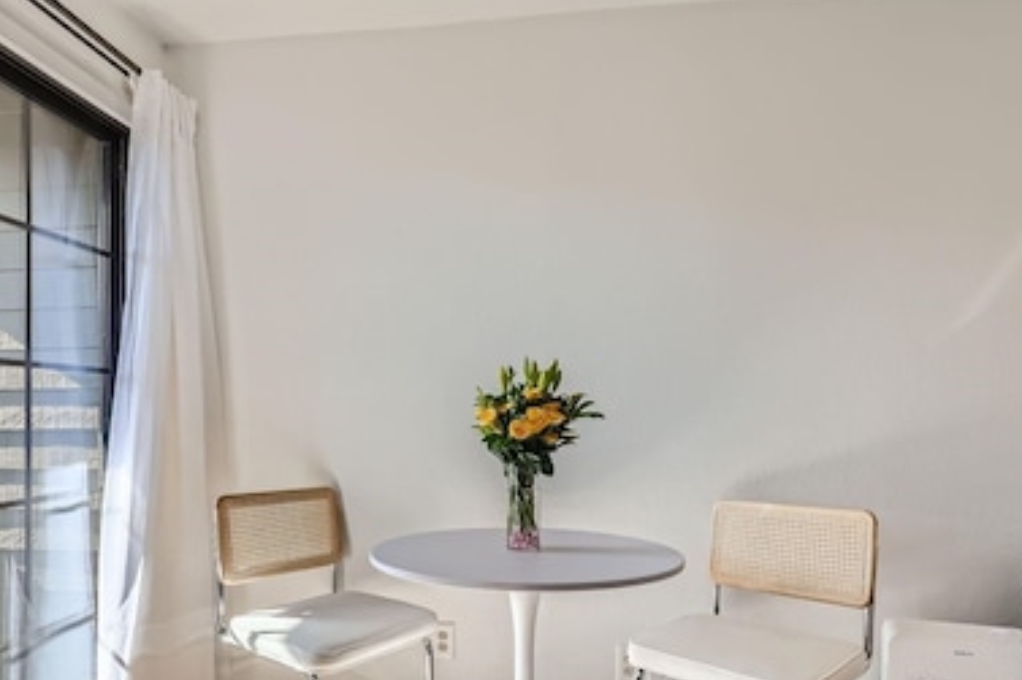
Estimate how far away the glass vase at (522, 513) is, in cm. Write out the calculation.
Edges: (521, 468), (522, 551)
Physical size ~ 22.8 cm
Size in pixels = sqrt((522 - 521)**2 + (551 - 468)**2) = 83 px
Focal length ~ 730 px
Distance from the camera = focal length * physical size / size in pixels = 730 * 22.8 / 83 = 200.5 cm
